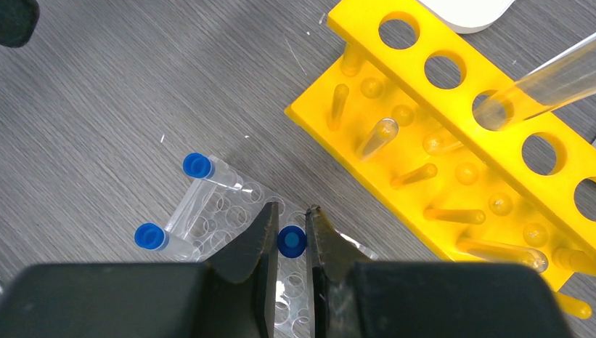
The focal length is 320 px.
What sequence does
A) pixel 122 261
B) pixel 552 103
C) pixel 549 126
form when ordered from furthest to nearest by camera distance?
pixel 122 261 > pixel 549 126 > pixel 552 103

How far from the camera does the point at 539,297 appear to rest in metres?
0.031

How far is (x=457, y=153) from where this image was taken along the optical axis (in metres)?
0.233

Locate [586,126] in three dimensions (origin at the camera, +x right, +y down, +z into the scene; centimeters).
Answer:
(22.7, -3.4, 24.5)

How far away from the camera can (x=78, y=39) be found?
0.273 m

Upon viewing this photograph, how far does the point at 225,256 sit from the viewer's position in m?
0.085

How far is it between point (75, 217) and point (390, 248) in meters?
0.252

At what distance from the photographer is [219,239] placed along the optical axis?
0.237m

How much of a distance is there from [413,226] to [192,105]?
0.198m

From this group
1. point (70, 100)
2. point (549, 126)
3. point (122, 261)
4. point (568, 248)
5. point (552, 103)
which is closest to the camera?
point (552, 103)

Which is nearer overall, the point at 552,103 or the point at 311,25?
the point at 552,103

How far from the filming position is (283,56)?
26.3 centimetres

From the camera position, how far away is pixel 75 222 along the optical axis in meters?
0.249

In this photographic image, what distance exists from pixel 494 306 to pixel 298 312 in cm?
21.8

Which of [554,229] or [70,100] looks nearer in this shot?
[554,229]

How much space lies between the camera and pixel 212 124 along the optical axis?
0.257 meters

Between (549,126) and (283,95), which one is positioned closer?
(549,126)

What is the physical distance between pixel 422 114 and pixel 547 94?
0.111 m

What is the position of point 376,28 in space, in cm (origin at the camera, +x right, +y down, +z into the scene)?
(4.2, -7.4, 16.7)

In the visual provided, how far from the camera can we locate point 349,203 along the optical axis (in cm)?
24.4

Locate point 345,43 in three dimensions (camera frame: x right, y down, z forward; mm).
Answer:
(39, -105, 263)

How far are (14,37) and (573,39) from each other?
353 mm

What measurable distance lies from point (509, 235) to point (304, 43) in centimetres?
21.6
